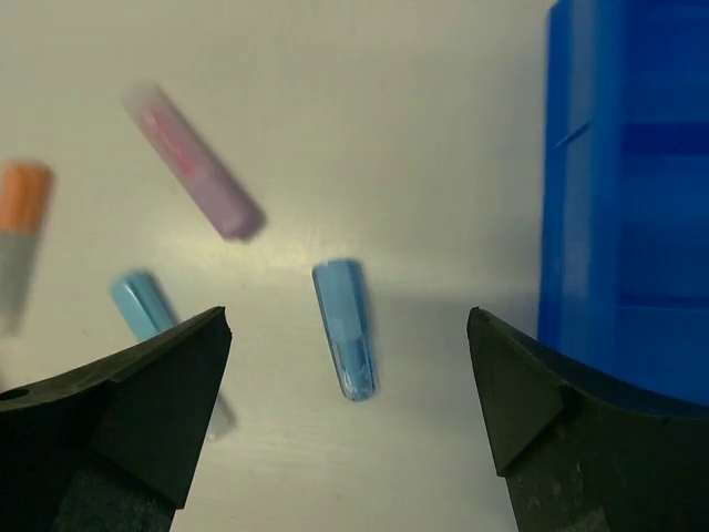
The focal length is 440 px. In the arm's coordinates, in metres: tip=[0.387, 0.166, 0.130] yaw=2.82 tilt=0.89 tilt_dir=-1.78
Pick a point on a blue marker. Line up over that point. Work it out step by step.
Blue marker: pixel (338, 277)
Going straight down, the gripper lands at: (383, 296)
Error right in the picture ≈ -0.026 m
Error up in the picture ≈ 0.011 m
Picture right, in the arm's axes = (cos(yaw), sin(yaw)) = (cos(2.82), sin(2.82)) = (-0.949, 0.316)
Picture up, in the arm's axes = (-sin(yaw), cos(yaw)) = (-0.316, -0.949)
Move = error right × picture right + error up × picture up = -0.026 × (-0.949, 0.316) + 0.011 × (-0.316, -0.949) = (0.021, -0.019) m
Target = tip + move = (0.387, 0.166) + (0.021, -0.019) = (0.408, 0.147) m
Distance to move = √(0.021² + (-0.019)²) = 0.028 m
Lined up already (within 0.02 m)? 0.028 ≥ 0.02, so no
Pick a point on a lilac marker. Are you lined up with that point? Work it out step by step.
Lilac marker: pixel (223, 200)
Going straight down, the gripper lands at: (383, 296)
Error right in the picture ≈ -0.099 m
Error up in the picture ≈ 0.059 m
Picture right, in the arm's axes = (cos(yaw), sin(yaw)) = (cos(2.82), sin(2.82)) = (-0.949, 0.316)
Picture up, in the arm's axes = (-sin(yaw), cos(yaw)) = (-0.316, -0.949)
Move = error right × picture right + error up × picture up = -0.099 × (-0.949, 0.316) + 0.059 × (-0.316, -0.949) = (0.075, -0.087) m
Target = tip + move = (0.387, 0.166) + (0.075, -0.087) = (0.462, 0.079) m
Distance to move = √(0.075² + (-0.087)²) = 0.115 m
Lined up (within 0.02 m)? 0.115 ≥ 0.02, so no
